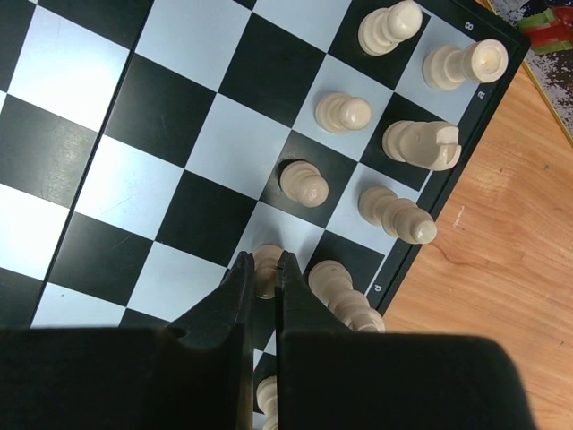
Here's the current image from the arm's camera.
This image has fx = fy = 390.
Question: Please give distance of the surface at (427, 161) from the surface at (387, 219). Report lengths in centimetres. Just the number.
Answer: 2.5

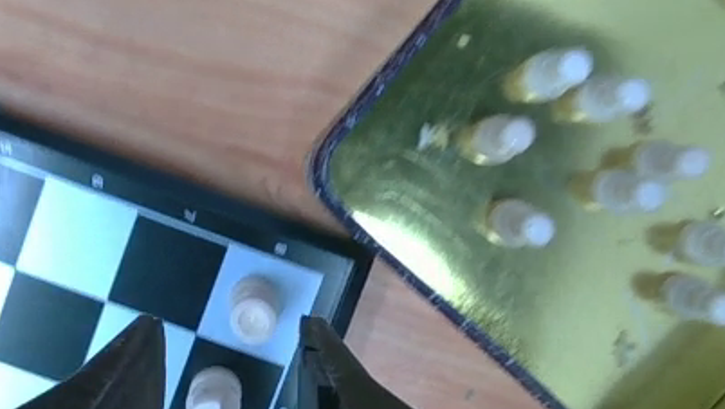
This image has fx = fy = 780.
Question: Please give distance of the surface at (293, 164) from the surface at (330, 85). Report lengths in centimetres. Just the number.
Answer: 3.0

